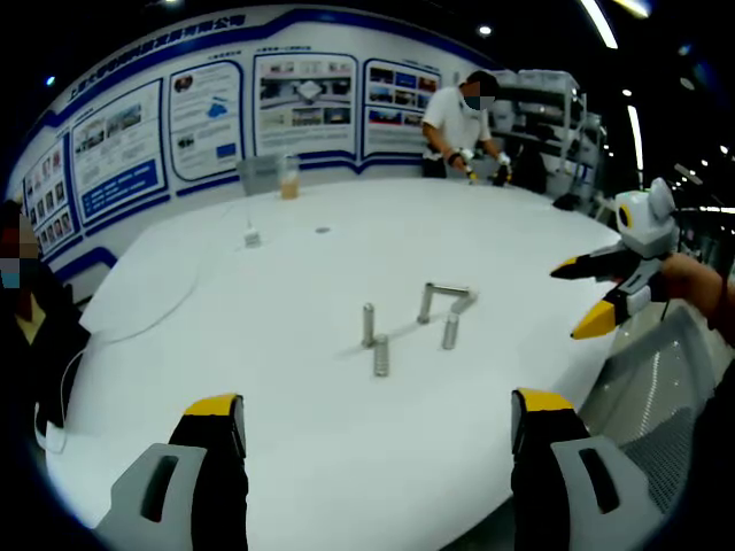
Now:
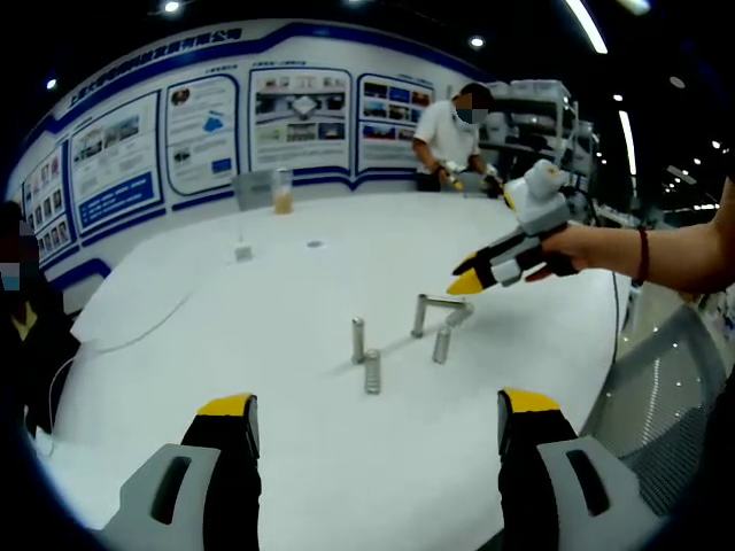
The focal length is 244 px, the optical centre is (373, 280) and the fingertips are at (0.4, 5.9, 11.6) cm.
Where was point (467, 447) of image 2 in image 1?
[472, 431]
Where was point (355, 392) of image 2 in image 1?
[363, 375]
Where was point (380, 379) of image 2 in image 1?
[388, 362]
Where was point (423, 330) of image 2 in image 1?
[429, 316]
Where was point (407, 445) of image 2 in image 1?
[413, 427]
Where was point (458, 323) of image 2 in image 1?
[463, 310]
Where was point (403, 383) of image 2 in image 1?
[411, 368]
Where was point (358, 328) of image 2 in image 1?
[369, 314]
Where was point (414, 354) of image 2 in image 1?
[421, 339]
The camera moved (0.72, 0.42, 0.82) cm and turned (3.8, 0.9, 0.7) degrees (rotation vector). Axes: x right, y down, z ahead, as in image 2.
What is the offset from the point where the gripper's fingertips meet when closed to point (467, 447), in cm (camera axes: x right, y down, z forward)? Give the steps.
Same point in image 1: (472, 431)
Lens distortion: too large to triangulate
Depth ≈ 16.6 cm
Right of the camera ≈ 8.4 cm
Down from the camera ≈ 14.7 cm
From the fingertips = (right, down, depth) − fingertips = (8.4, 14.7, 16.6) − (0.4, 5.9, 11.6) = (8.0, 8.8, 5.0) cm
If I closed now, would that point be between the fingertips? no
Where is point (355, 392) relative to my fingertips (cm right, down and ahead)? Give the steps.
Same point in image 1: (363, 375)
Lens distortion: small
Without the rotation = (363, 375) rotated by (-3.8, -0.9, -0.7) degrees = (360, 394)
Disparity in x = 360 − 355 = 5 px, too small to triangulate
Depth ≈ 22.6 cm
Right of the camera ≈ -1.8 cm
Down from the camera ≈ 11.1 cm
From the fingertips = (right, down, depth) − fingertips = (-1.8, 11.1, 22.6) − (0.4, 5.9, 11.6) = (-2.2, 5.2, 11.0) cm
If I closed now, would that point be between the fingertips? no
